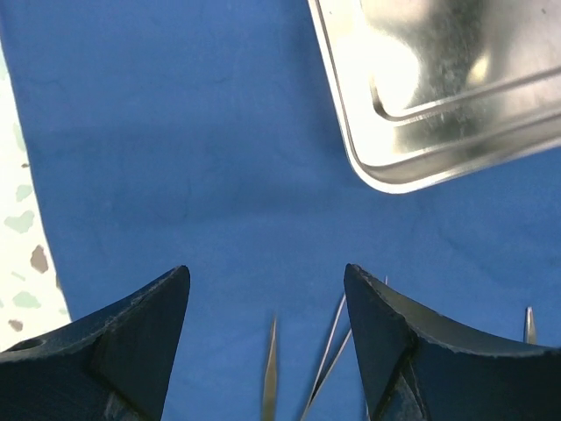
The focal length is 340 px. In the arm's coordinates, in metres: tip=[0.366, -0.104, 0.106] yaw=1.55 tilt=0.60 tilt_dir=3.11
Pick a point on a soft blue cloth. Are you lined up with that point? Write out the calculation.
Soft blue cloth: pixel (180, 122)
Spot straight below the gripper: (271, 217)
Error right in the image ≈ -0.057 m
Error up in the image ≈ 0.063 m
Image right, in the arm's axes = (cos(yaw), sin(yaw)) = (cos(1.55), sin(1.55)) = (0.021, 1.000)
Image up, in the arm's axes = (-sin(yaw), cos(yaw)) = (-1.000, 0.021)
Move = error right × image right + error up × image up = -0.057 × (0.021, 1.000) + 0.063 × (-1.000, 0.021) = (-0.064, -0.056) m
Target = tip + move = (0.366, -0.104) + (-0.064, -0.056) = (0.302, -0.160) m
Length of the move = √((-0.064)² + (-0.056)²) = 0.085 m
Lined up (within 0.02 m)? 0.085 ≥ 0.02, so no
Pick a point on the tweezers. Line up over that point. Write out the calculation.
Tweezers: pixel (324, 370)
Spot straight below the gripper: (271, 217)
Error right in the image ≈ 0.042 m
Error up in the image ≈ -0.123 m
Image right, in the arm's axes = (cos(yaw), sin(yaw)) = (cos(1.55), sin(1.55)) = (0.021, 1.000)
Image up, in the arm's axes = (-sin(yaw), cos(yaw)) = (-1.000, 0.021)
Move = error right × image right + error up × image up = 0.042 × (0.021, 1.000) + (-0.123) × (-1.000, 0.021) = (0.124, 0.039) m
Target = tip + move = (0.366, -0.104) + (0.124, 0.039) = (0.490, -0.065) m
Length of the move = √(0.124² + 0.039²) = 0.130 m
Lined up to begin with (within 0.02 m)? 0.130 ≥ 0.02, so no
